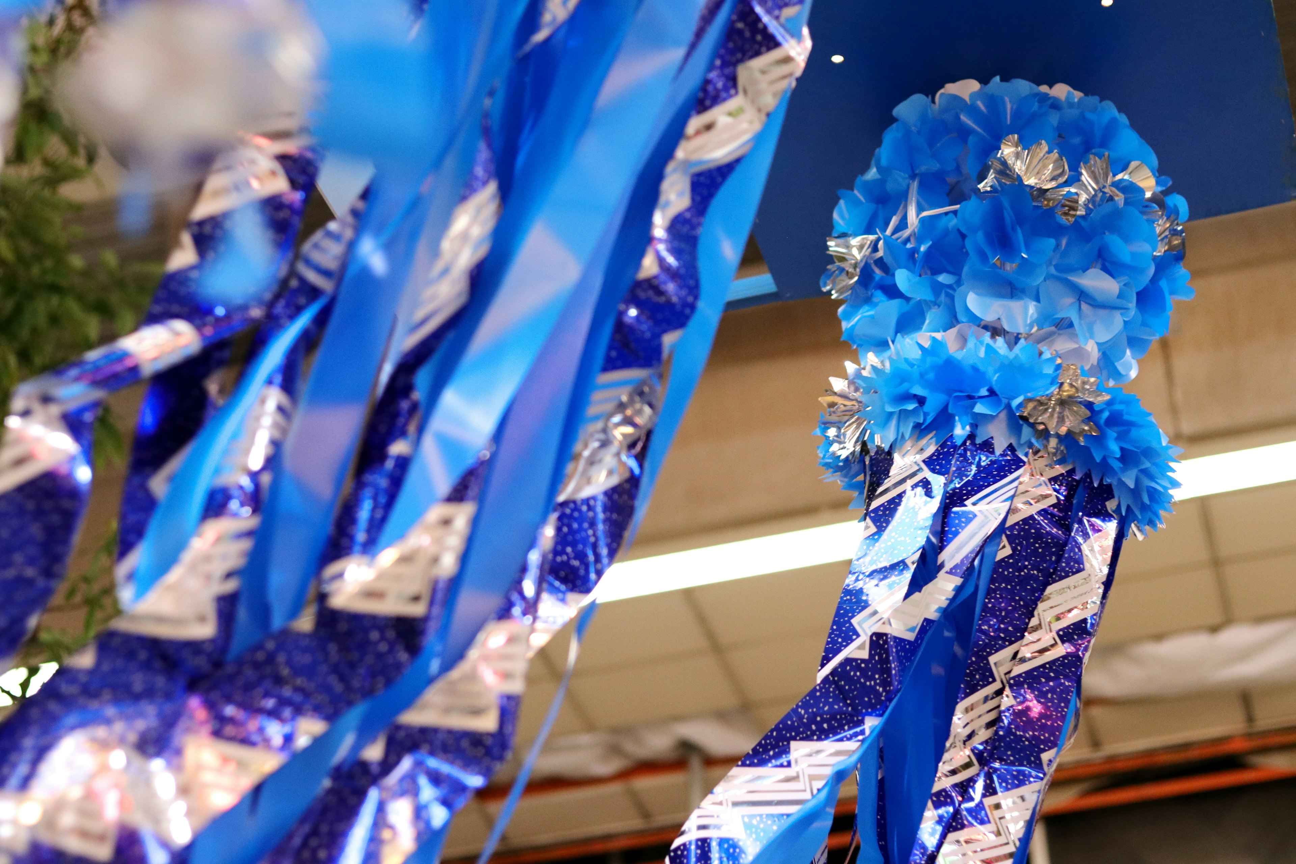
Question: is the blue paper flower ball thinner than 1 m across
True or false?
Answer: True

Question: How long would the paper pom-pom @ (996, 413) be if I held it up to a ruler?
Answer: 0.45 m

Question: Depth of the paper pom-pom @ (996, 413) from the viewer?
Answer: 2.45 m

